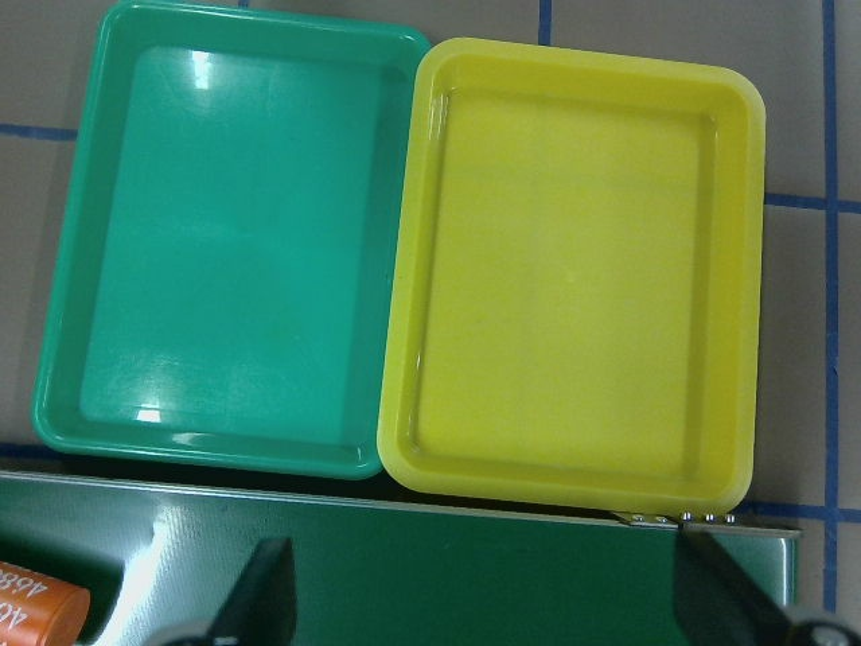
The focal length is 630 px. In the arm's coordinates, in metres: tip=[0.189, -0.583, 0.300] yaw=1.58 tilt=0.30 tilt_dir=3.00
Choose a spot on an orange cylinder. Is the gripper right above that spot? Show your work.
Orange cylinder: pixel (43, 608)
Spot straight below the gripper: (437, 480)
Gap right in the picture ≈ -0.224 m
Gap up in the picture ≈ -0.060 m
Picture right, in the arm's axes = (cos(yaw), sin(yaw)) = (cos(1.58), sin(1.58)) = (-0.009, 1.000)
Picture up, in the arm's axes = (-sin(yaw), cos(yaw)) = (-1.000, -0.009)
Move = gap right * picture right + gap up * picture up = -0.224 * (-0.009, 1.000) + (-0.060) * (-1.000, -0.009) = (0.062, -0.223) m
New position = tip + move = (0.189, -0.583) + (0.062, -0.223) = (0.251, -0.806) m
Distance to move = sqrt(0.062^2 + (-0.223)^2) = 0.231 m
Lined up (within 0.02 m)? 0.231 >= 0.02, so no
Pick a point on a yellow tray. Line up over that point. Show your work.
Yellow tray: pixel (575, 319)
Spot straight below the gripper: (437, 480)
Gap right in the picture ≈ 0.107 m
Gap up in the picture ≈ 0.113 m
Picture right, in the arm's axes = (cos(yaw), sin(yaw)) = (cos(1.58), sin(1.58)) = (-0.009, 1.000)
Picture up, in the arm's axes = (-sin(yaw), cos(yaw)) = (-1.000, -0.009)
Move = gap right * picture right + gap up * picture up = 0.107 * (-0.009, 1.000) + 0.113 * (-1.000, -0.009) = (-0.114, 0.106) m
New position = tip + move = (0.189, -0.583) + (-0.114, 0.106) = (0.075, -0.477) m
Distance to move = sqrt((-0.114)^2 + 0.106^2) = 0.156 m
Lined up already (within 0.02 m)? 0.156 >= 0.02, so no
